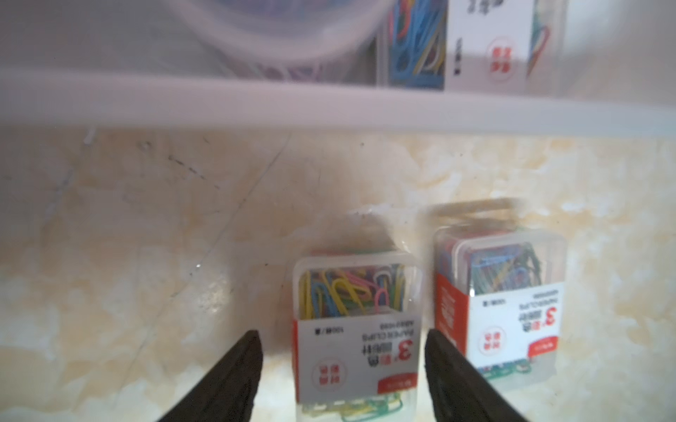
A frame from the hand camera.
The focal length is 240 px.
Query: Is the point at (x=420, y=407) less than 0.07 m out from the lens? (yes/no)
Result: no
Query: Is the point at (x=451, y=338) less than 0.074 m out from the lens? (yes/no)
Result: no
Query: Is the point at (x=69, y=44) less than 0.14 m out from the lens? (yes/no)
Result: yes
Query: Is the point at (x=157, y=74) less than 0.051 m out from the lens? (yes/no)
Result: no
